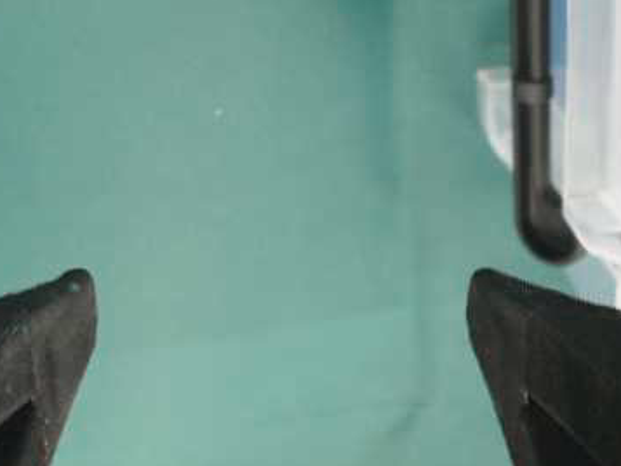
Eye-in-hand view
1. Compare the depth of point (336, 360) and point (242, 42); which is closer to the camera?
point (242, 42)
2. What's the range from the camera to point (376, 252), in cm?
39.1
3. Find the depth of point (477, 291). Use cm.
15.8
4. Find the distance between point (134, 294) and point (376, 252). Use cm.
8.6
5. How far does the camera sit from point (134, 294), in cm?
38.8
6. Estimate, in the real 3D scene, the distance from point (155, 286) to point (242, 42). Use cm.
9.3
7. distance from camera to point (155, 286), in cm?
38.7
